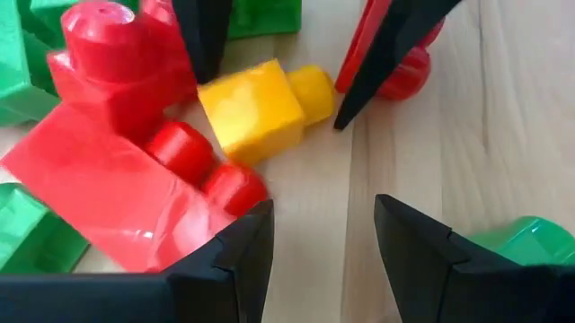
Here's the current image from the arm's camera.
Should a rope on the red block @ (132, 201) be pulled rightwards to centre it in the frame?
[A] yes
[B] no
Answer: [A]
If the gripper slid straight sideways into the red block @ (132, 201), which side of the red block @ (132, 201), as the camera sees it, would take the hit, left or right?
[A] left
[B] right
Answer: [B]
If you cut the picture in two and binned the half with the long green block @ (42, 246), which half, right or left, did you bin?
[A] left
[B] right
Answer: [A]
